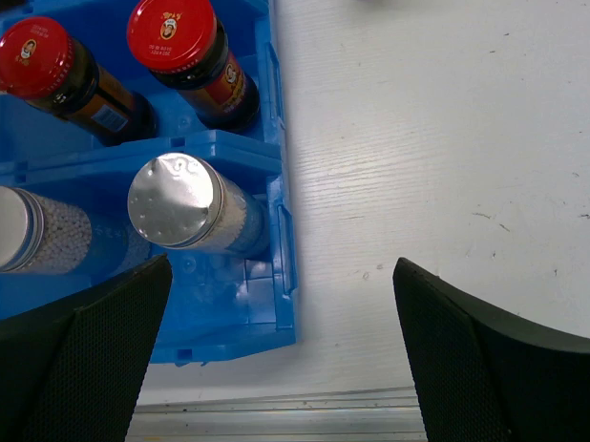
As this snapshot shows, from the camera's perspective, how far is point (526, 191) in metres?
0.331

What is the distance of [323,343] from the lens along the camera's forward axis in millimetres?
342

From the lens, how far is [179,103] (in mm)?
407

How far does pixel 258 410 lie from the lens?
1.131 feet

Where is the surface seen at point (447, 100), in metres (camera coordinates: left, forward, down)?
(-0.146, 0.357, -0.115)

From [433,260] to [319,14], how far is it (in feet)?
0.920

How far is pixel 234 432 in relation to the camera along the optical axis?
34.7cm

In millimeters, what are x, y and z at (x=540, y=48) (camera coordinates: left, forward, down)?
(-232, 349, -163)

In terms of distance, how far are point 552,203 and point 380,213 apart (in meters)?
0.149

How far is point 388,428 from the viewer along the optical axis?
32.3 cm

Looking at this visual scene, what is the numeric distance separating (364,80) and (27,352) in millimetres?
368

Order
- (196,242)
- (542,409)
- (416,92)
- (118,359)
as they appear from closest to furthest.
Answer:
(542,409) < (118,359) < (196,242) < (416,92)

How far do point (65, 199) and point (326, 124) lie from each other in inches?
9.82

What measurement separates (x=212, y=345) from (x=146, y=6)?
243 millimetres

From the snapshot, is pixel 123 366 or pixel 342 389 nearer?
pixel 123 366

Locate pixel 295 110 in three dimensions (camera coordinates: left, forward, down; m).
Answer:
(-0.001, 0.384, -0.113)

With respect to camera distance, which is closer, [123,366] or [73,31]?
[123,366]

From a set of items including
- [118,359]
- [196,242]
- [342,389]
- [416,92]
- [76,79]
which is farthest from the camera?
[416,92]

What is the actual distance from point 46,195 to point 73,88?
9.2 centimetres

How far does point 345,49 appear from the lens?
0.385 m

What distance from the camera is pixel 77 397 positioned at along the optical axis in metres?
0.088

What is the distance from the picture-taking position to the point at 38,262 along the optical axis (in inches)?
10.14
